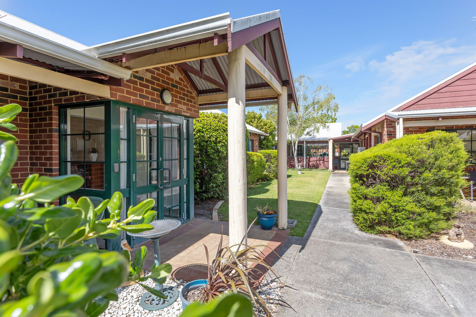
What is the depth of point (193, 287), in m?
2.500
